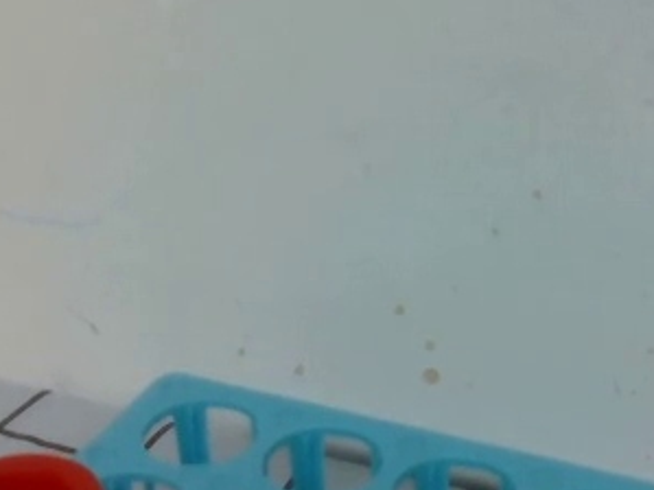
Is the camera more than 20cm away from the spot at pixel (368, 351)?
(A) No
(B) Yes
B

Please report the distance between the lens and the spot at pixel (348, 381).
(A) 14cm
(B) 56cm
(C) 35cm
(D) 22cm
C

Work out how far the spot at pixel (141, 401) is from the camera's viewpoint.
(A) 58cm
(B) 32cm
(C) 17cm
B

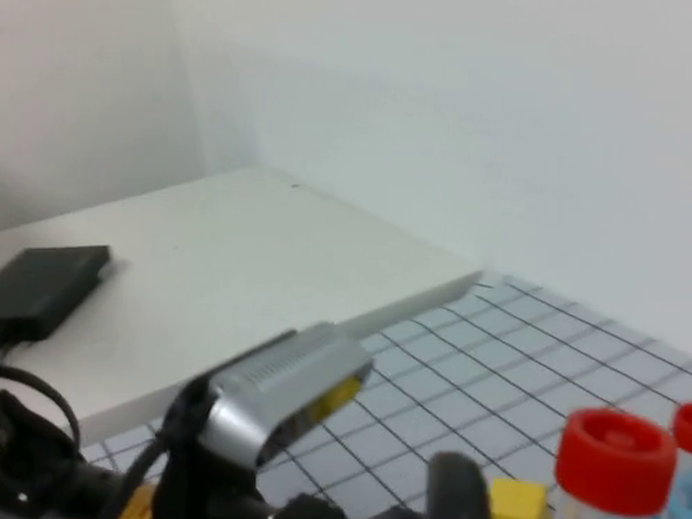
Is the camera more than 68cm away from the spot at pixel (362, 44)?
(A) No
(B) Yes
B

Please report the distance between the lens and the spot at pixel (635, 30).
(A) 132cm
(B) 66cm
(C) 16cm
(D) 33cm
B

Work out how far the spot at pixel (246, 158) is from the camera's viewpoint.
(A) 143cm
(B) 204cm
(C) 100cm
(D) 292cm
A

